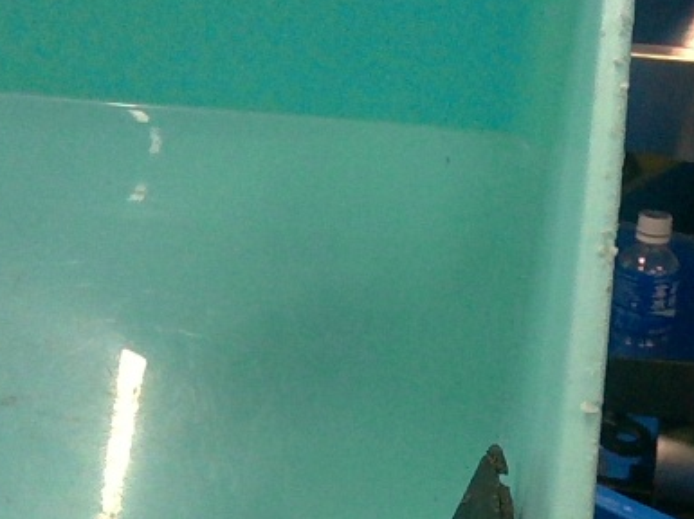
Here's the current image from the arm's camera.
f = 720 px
Query: Does the camera see the surface at (42, 85) from a shorter distance than the surface at (482, 245)? Format: JSON
Result: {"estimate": false}
Query: Who's closer to the camera, the surface at (347, 496) or the surface at (96, 107)? Format: JSON
Result: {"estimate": "surface at (347, 496)"}
Query: Let me know the depth of the surface at (384, 462). (Unit: centimetres) Format: JSON
Result: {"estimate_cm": 17.2}
Query: Tell me if the surface at (381, 399) is nearer to the camera than 14 centimeters. Format: JSON
Result: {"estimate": false}
Query: If you measured straight from the surface at (45, 447) to the surface at (482, 245) with a ruler, what would you get (centimetres)? Format: JSON
Result: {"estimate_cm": 12.0}
Query: How far from the camera would you say the surface at (45, 447) is (centimetres)? Format: JSON
Result: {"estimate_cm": 18.8}
